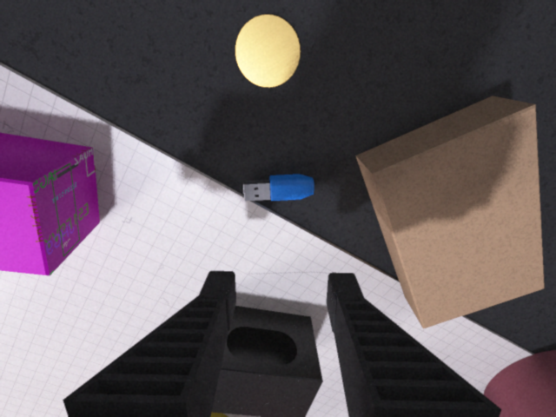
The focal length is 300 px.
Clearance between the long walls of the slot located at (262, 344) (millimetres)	20 millimeters
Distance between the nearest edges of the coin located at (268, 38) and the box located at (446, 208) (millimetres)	44 millimeters
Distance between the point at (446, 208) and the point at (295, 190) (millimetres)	62 millimeters
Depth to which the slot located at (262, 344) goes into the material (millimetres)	10 millimeters
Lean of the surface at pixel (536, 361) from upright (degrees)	1 degree
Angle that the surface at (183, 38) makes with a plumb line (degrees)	90 degrees
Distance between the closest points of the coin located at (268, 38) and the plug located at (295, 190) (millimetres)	38 millimeters
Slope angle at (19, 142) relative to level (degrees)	90 degrees
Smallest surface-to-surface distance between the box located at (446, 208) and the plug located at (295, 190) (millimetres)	21 millimeters
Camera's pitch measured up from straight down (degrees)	27 degrees
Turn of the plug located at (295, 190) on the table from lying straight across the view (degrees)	2 degrees
